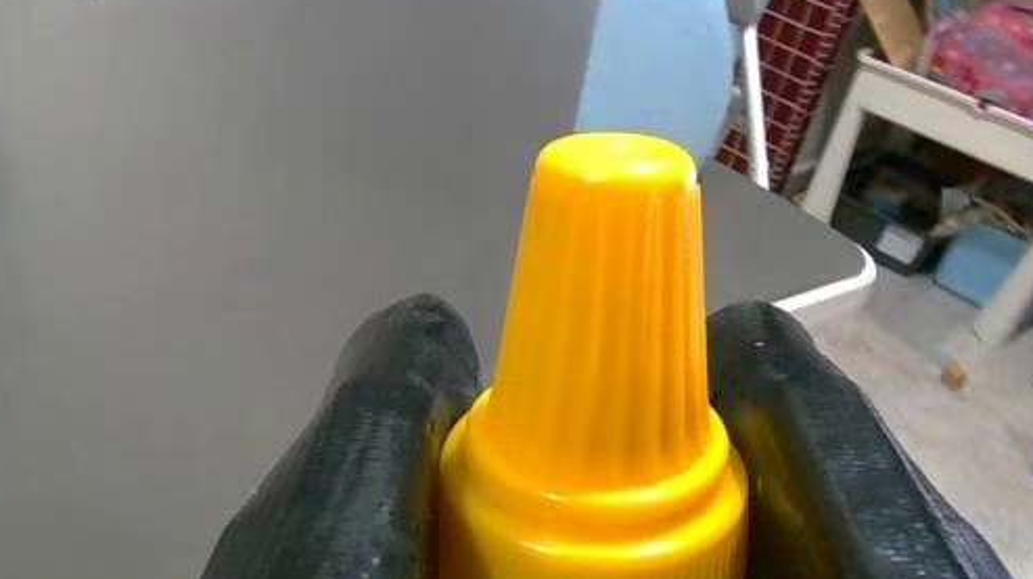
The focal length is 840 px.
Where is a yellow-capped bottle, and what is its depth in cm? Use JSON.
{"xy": [594, 456], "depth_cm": 6.6}
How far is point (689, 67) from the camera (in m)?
0.895
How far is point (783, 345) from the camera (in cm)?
8.4
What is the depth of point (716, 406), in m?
0.083
